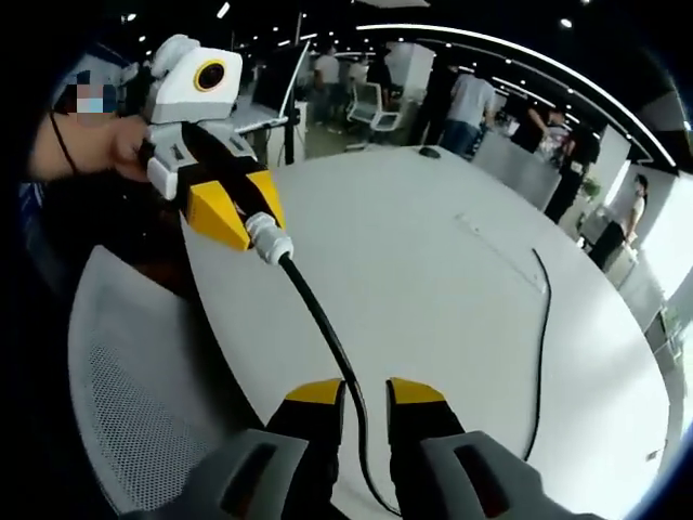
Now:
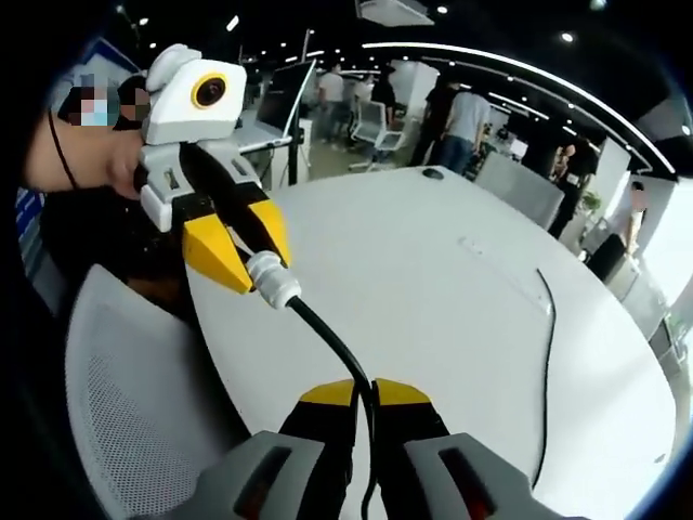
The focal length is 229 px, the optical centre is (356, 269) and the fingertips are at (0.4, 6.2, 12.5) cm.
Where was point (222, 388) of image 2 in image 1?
[225, 365]
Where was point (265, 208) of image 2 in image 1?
[261, 177]
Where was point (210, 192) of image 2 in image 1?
[211, 164]
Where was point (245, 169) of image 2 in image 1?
[242, 145]
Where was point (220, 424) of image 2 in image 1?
[223, 401]
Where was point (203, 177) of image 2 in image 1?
[204, 151]
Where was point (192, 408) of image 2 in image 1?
[195, 385]
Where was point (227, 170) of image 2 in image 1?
[226, 146]
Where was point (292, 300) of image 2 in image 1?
[284, 257]
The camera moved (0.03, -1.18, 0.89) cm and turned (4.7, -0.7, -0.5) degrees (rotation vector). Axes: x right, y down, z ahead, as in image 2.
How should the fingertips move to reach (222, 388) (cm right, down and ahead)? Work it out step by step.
Match in image 1: (225, 365)
Lens distortion: too large to triangulate
Estimated depth ~ 24.5 cm
Right of the camera ~ -18.5 cm
Down from the camera ~ 16.4 cm
From the fingertips = (right, down, depth) - fingertips = (-18.5, 16.4, 24.5) - (0.4, 6.2, 12.5) = (-18.9, 10.2, 12.0) cm
Between the fingers? no
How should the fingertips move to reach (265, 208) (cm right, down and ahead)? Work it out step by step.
Match in image 1: (261, 177)
Lens distortion: too large to triangulate
Estimated depth ~ 13.2 cm
Right of the camera ~ -5.7 cm
Down from the camera ~ -3.8 cm
From the fingertips = (right, down, depth) - fingertips = (-5.7, -3.8, 13.2) - (0.4, 6.2, 12.5) = (-6.1, -10.0, 0.7) cm
Between the fingers? no
